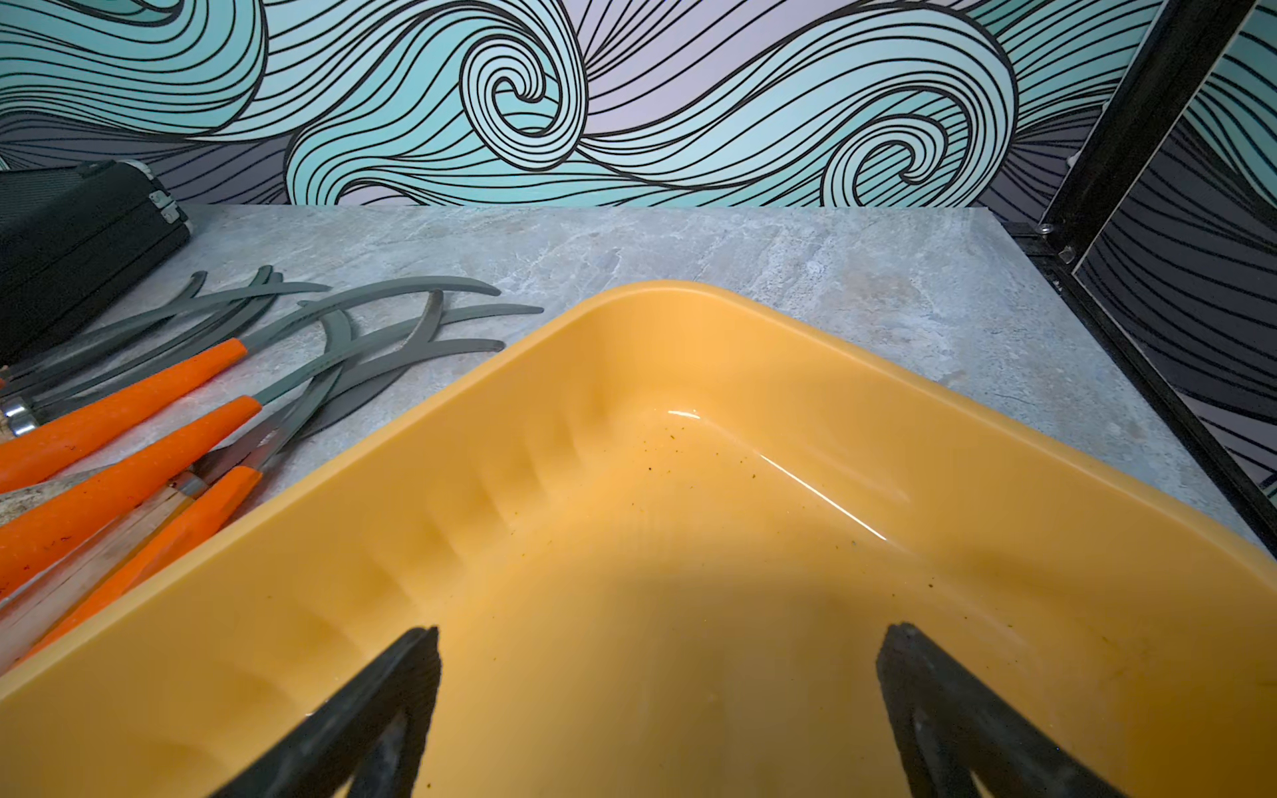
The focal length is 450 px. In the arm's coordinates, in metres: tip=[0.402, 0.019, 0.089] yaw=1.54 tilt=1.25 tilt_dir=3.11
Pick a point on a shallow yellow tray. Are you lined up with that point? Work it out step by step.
Shallow yellow tray: pixel (662, 517)
Spot straight below the gripper: (655, 732)
Error right in the picture ~ 0.004 m
Error up in the picture ~ 0.072 m
Picture right, in the arm's axes = (cos(yaw), sin(yaw)) = (cos(1.54), sin(1.54)) = (0.031, 1.000)
Picture up, in the arm's axes = (-sin(yaw), cos(yaw)) = (-1.000, 0.031)
Move = error right * picture right + error up * picture up = 0.004 * (0.031, 1.000) + 0.072 * (-1.000, 0.031) = (-0.072, 0.006) m
New position = tip + move = (0.402, 0.019) + (-0.072, 0.006) = (0.330, 0.025) m
Distance to move = sqrt((-0.072)**2 + 0.006**2) = 0.072 m
Lined up (within 0.02 m)? 0.072 >= 0.02, so no
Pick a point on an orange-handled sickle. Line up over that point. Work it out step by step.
Orange-handled sickle: pixel (197, 525)
Spot straight below the gripper: (655, 732)
Error right in the picture ~ -0.212 m
Error up in the picture ~ 0.073 m
Picture right, in the arm's axes = (cos(yaw), sin(yaw)) = (cos(1.54), sin(1.54)) = (0.031, 1.000)
Picture up, in the arm's axes = (-sin(yaw), cos(yaw)) = (-1.000, 0.031)
Move = error right * picture right + error up * picture up = -0.212 * (0.031, 1.000) + 0.073 * (-1.000, 0.031) = (-0.080, -0.210) m
New position = tip + move = (0.402, 0.019) + (-0.080, -0.210) = (0.322, -0.191) m
Distance to move = sqrt((-0.080)**2 + (-0.210)**2) = 0.225 m
Lined up already (within 0.02 m)? 0.225 >= 0.02, so no
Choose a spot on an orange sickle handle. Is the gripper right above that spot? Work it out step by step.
Orange sickle handle: pixel (157, 392)
Spot straight below the gripper: (655, 732)
Error right in the picture ~ -0.298 m
Error up in the picture ~ 0.156 m
Picture right, in the arm's axes = (cos(yaw), sin(yaw)) = (cos(1.54), sin(1.54)) = (0.031, 1.000)
Picture up, in the arm's axes = (-sin(yaw), cos(yaw)) = (-1.000, 0.031)
Move = error right * picture right + error up * picture up = -0.298 * (0.031, 1.000) + 0.156 * (-1.000, 0.031) = (-0.165, -0.293) m
New position = tip + move = (0.402, 0.019) + (-0.165, -0.293) = (0.237, -0.274) m
Distance to move = sqrt((-0.165)**2 + (-0.293)**2) = 0.336 m
Lined up (within 0.02 m)? 0.336 >= 0.02, so no
